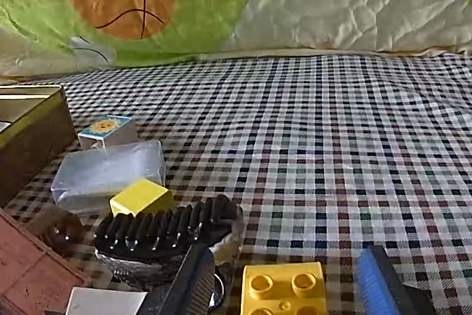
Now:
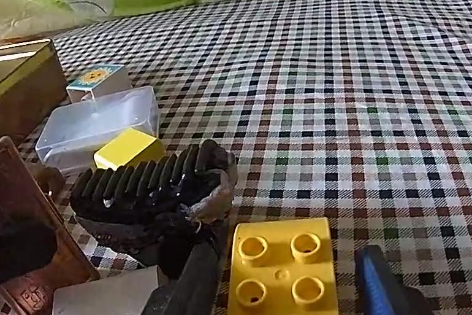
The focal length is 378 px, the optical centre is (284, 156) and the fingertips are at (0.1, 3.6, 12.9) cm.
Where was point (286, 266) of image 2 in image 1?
[288, 299]
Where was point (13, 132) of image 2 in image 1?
[22, 170]
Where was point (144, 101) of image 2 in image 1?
[154, 153]
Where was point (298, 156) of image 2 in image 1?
[292, 210]
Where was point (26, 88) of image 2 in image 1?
[37, 131]
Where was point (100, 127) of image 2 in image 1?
[113, 175]
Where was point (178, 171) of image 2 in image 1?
[194, 219]
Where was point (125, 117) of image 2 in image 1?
[137, 167]
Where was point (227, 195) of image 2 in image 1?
[236, 242]
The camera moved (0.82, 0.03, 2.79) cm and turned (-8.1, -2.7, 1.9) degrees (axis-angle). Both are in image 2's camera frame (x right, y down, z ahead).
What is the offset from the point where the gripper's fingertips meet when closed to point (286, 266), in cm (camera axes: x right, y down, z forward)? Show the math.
Same point in image 1: (288, 299)
Lens distortion: too large to triangulate
Estimated depth ≈ 10.5 cm
Right of the camera = (x - centre x) · depth / focal length = (286 - 284) · 10.5 / 378 = 0.1 cm
Down from the camera = (y - centre y) · depth / focal length = (266 - 156) · 10.5 / 378 = 3.1 cm
From the fingertips = (right, down, depth) - fingertips = (0.1, 3.1, 10.5) - (0.1, 3.6, 12.9) = (0.0, -0.5, -2.4) cm
Between the fingers? maybe
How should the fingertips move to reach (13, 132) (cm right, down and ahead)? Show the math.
Same point in image 1: (22, 170)
Lens distortion: too large to triangulate
Estimated depth ≈ 23.9 cm
Right of the camera ≈ -21.2 cm
Down from the camera ≈ -1.9 cm
From the fingertips = (right, down, depth) - fingertips = (-21.2, -1.9, 23.9) - (0.1, 3.6, 12.9) = (-21.3, -5.5, 11.0) cm
Between the fingers? no
